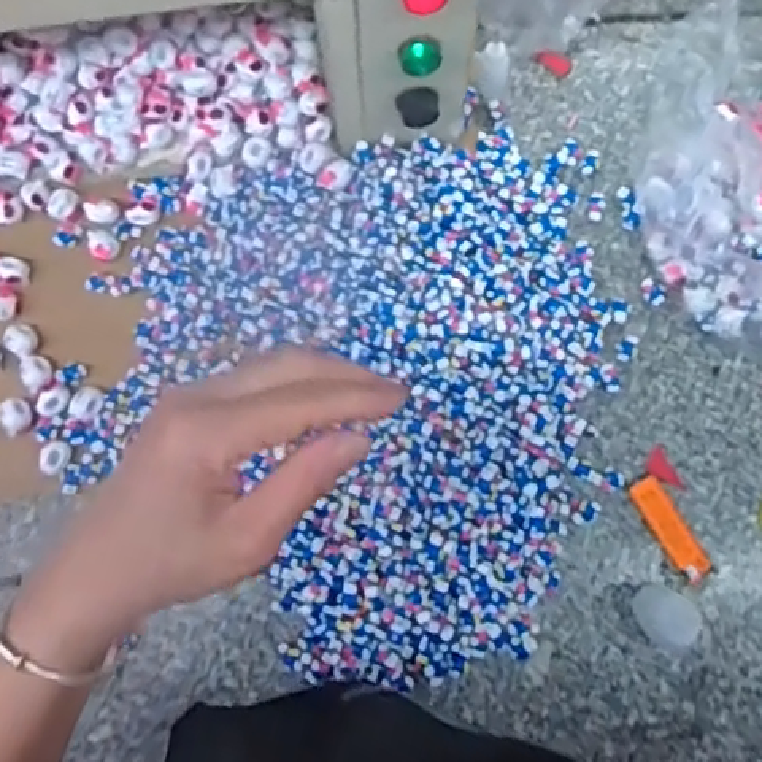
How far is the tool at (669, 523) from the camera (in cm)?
66.1
